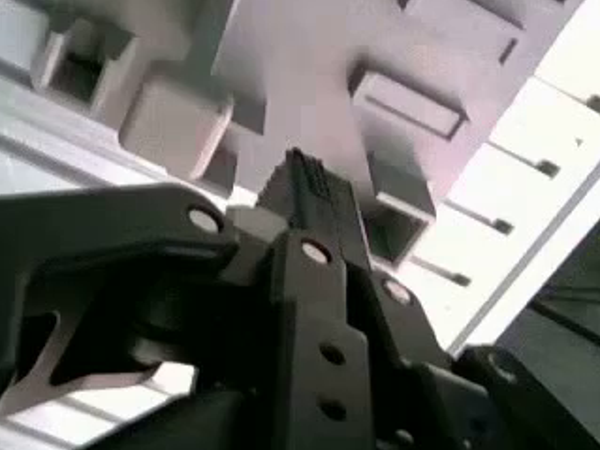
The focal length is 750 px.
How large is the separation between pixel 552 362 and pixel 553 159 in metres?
1.230

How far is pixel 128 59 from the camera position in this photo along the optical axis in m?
0.359

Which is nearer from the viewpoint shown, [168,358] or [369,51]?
[168,358]

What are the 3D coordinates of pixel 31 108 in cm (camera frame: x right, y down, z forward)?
(-13.8, -6.0, 37.5)

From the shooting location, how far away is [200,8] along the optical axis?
35.1 cm

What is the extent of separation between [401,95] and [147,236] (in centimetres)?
28.0

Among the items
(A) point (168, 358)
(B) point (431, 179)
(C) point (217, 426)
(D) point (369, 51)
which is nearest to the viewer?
(C) point (217, 426)

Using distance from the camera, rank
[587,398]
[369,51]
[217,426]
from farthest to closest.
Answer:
1. [587,398]
2. [369,51]
3. [217,426]

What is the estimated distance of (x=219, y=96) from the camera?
0.335m

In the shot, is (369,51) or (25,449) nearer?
(369,51)

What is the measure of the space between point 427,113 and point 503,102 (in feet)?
0.119

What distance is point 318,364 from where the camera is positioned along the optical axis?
0.092 m

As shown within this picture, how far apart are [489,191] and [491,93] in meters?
0.054

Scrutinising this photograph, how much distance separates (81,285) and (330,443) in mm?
40

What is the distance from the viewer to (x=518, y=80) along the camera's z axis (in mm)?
365

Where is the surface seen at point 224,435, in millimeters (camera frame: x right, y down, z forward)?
(-9, 24, 83)

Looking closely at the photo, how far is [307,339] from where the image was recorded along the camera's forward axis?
0.095m

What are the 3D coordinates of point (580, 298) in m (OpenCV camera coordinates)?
(0.512, 0.136, 1.394)

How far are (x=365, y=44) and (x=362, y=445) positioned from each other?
296mm

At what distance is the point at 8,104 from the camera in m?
0.374

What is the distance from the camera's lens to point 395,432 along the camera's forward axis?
0.103 meters

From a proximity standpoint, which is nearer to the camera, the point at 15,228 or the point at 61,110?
the point at 15,228

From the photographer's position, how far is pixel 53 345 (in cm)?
9.8
